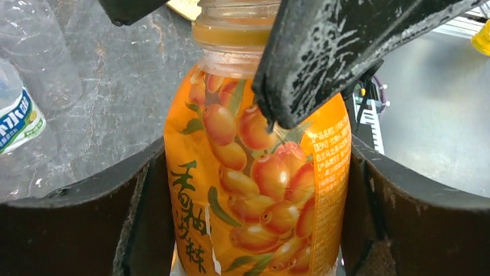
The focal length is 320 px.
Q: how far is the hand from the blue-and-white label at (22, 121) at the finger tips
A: ~30.8 cm
